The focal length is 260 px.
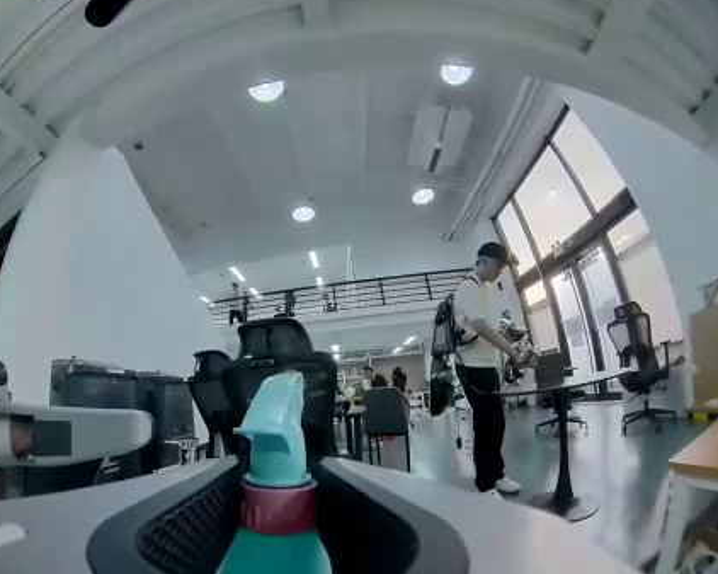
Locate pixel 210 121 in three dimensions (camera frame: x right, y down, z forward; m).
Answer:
(-2.428, -3.110, 3.857)

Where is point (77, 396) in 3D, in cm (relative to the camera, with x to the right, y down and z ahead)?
(-148.0, 52.9, 76.2)

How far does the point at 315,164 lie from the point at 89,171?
15.204 ft

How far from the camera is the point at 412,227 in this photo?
718.4cm

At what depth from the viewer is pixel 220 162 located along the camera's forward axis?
461.7 centimetres

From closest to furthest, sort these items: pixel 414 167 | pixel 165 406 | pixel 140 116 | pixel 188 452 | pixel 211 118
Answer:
pixel 188 452, pixel 140 116, pixel 165 406, pixel 211 118, pixel 414 167

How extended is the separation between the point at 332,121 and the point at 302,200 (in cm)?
197.1

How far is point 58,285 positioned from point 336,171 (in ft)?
17.679

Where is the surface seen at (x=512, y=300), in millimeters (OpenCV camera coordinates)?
(3327, 194, 5486)

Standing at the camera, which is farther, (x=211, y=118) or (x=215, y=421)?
(x=211, y=118)

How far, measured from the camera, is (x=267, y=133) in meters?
4.399

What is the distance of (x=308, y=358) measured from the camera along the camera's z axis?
0.900 meters

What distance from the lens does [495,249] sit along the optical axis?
6.226ft

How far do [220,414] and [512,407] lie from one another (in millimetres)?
5545

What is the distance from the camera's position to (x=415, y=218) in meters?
6.991

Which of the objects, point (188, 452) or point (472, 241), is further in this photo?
point (472, 241)

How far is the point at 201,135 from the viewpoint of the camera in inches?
157.99

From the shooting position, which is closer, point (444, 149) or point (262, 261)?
point (444, 149)

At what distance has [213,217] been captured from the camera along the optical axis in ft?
18.862

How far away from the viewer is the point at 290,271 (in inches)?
276.25

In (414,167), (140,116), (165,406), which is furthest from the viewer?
(414,167)

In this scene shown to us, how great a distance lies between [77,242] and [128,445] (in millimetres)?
1722

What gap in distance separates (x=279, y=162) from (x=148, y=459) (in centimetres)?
539.9
